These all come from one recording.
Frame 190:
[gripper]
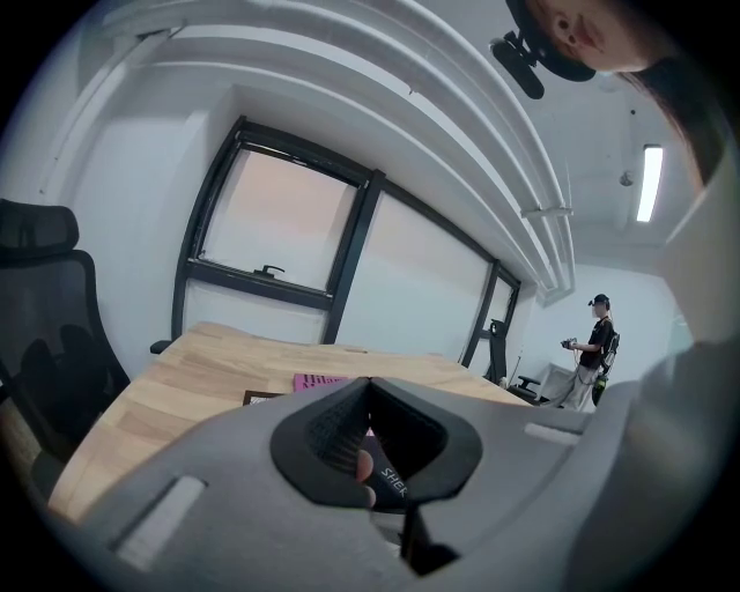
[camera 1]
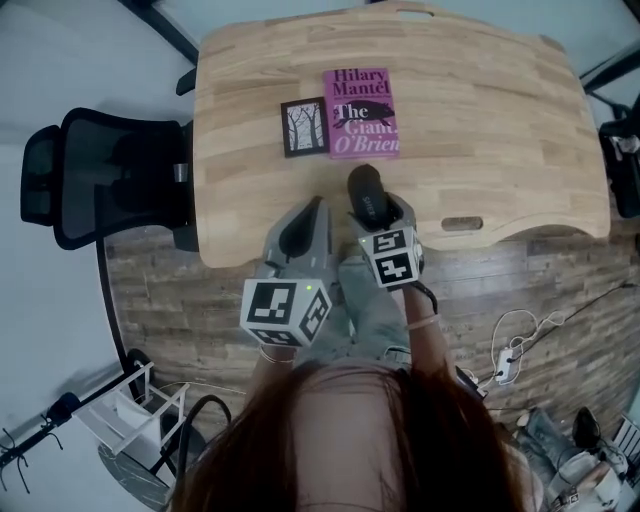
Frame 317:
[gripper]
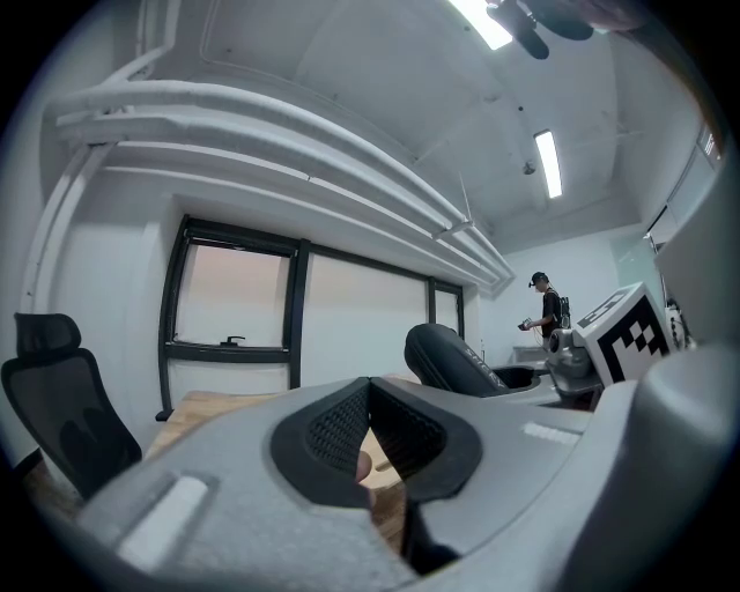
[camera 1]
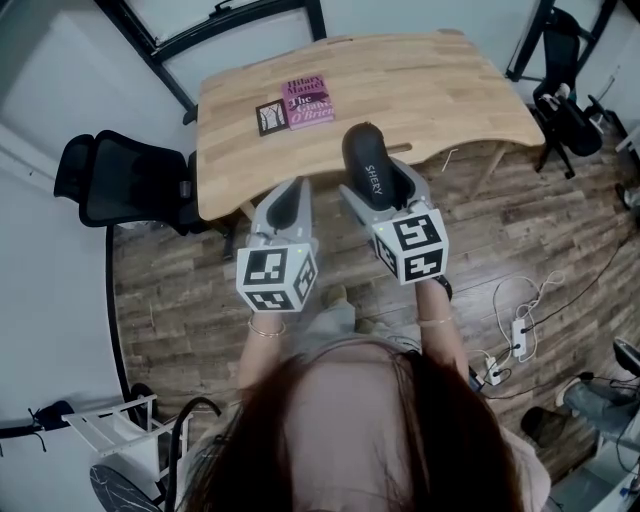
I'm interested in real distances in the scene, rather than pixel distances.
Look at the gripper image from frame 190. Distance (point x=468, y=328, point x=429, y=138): 1.9 m
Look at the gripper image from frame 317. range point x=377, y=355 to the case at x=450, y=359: 1.6 m
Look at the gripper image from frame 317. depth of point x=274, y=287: 1.2 m
